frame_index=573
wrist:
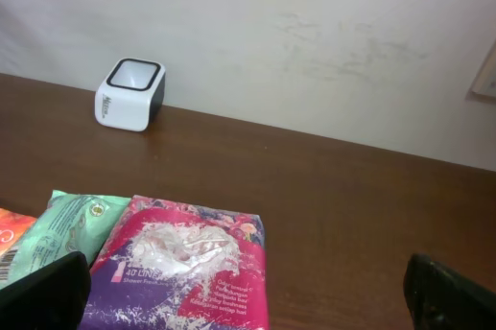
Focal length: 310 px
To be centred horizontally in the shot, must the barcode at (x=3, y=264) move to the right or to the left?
right
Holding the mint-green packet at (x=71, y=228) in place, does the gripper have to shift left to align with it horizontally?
yes
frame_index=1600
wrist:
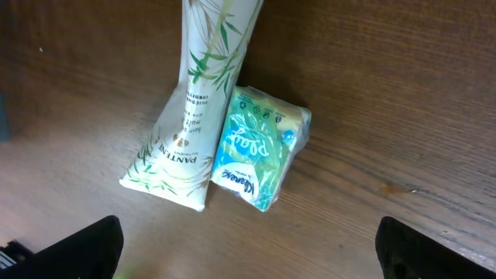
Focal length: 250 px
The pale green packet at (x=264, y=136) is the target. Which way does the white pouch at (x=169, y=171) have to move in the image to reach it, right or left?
right
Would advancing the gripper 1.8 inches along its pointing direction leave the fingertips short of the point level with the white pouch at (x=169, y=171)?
yes
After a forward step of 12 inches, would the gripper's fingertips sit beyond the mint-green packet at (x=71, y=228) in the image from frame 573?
yes
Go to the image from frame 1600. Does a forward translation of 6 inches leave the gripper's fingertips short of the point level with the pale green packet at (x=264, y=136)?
no
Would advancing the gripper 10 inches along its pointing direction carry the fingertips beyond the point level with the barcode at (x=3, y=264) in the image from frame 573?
yes
